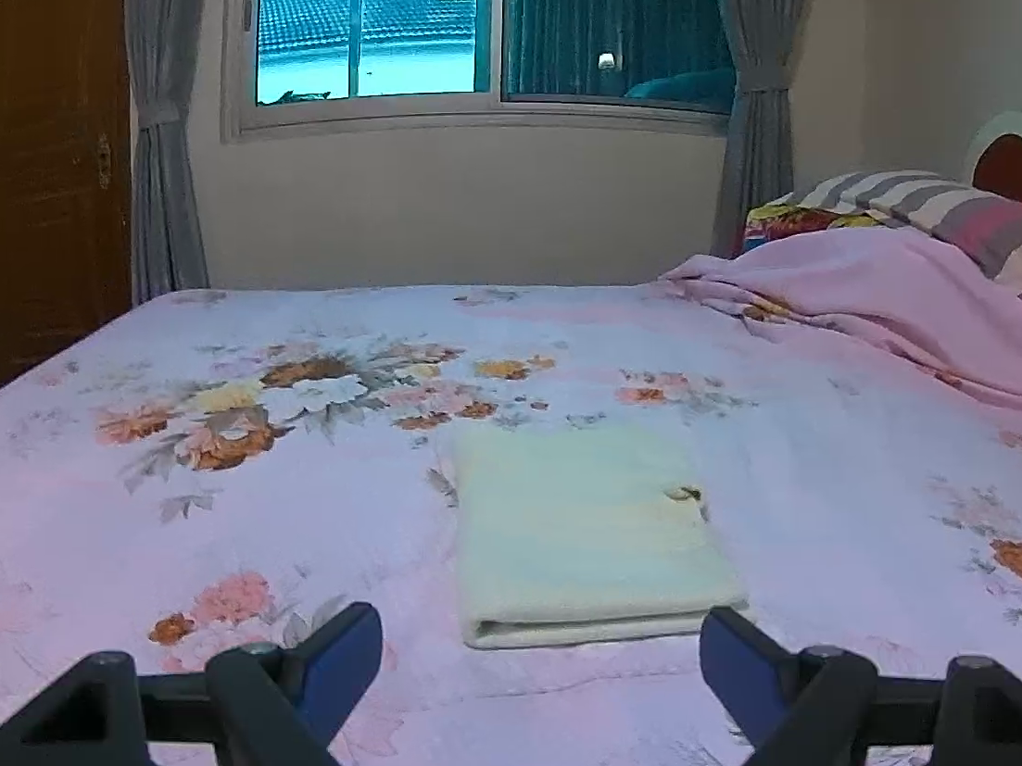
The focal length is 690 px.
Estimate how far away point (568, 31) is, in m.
1.82
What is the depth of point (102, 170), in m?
1.74
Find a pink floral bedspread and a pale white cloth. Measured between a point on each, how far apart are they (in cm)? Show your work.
Pink floral bedspread: at (227, 467), depth ≈ 58.8 cm
Pale white cloth: at (583, 534), depth ≈ 47.9 cm
Gap across the image ≈ 32.1 cm
Depth gap = 58.8 - 47.9 = 10.9 cm
Total distance = sqrt(gap across the image^2 + depth gap^2) = sqrt(32.1^2 + 10.9^2) = 33.9 cm
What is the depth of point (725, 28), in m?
1.71
